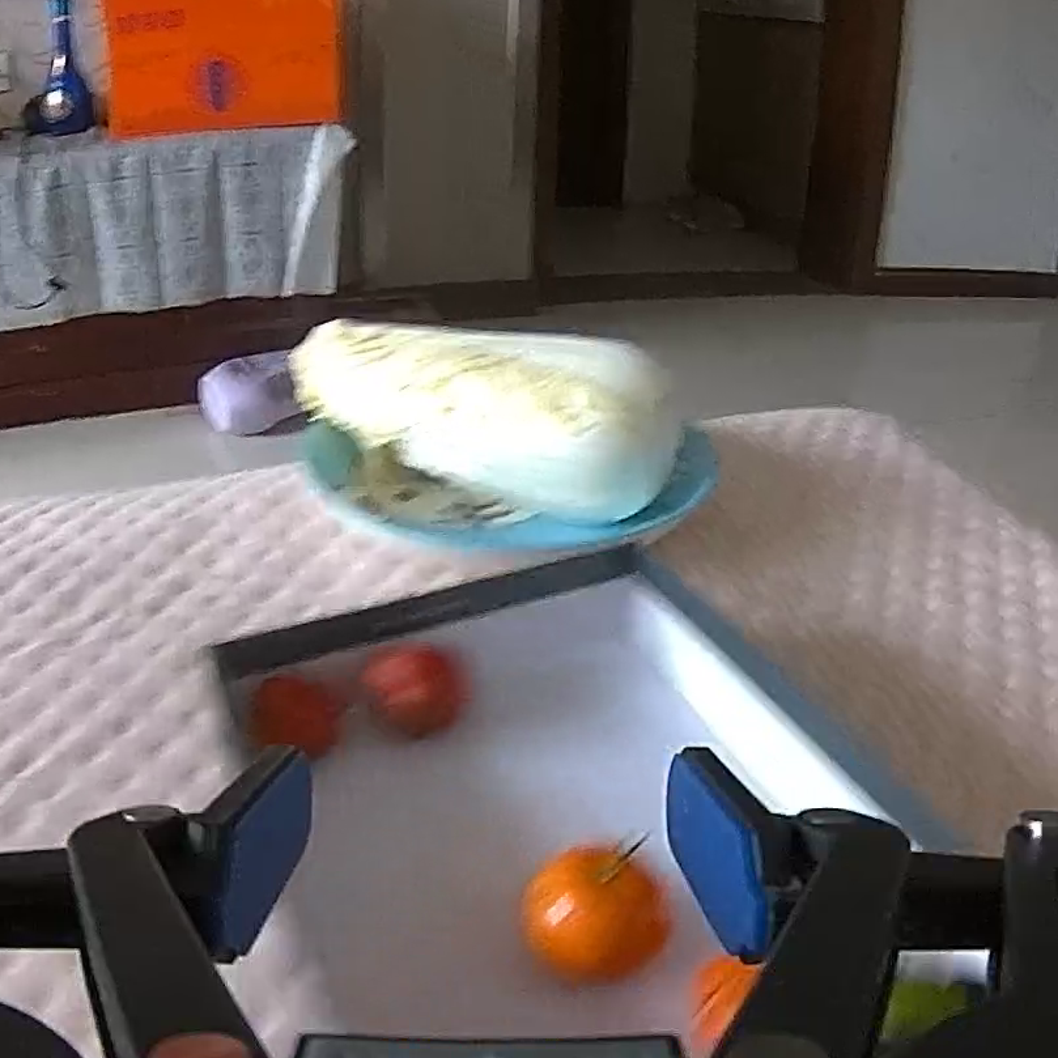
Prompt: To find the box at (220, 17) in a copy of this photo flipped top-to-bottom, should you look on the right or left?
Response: left

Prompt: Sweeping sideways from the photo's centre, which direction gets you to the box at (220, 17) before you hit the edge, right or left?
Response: left

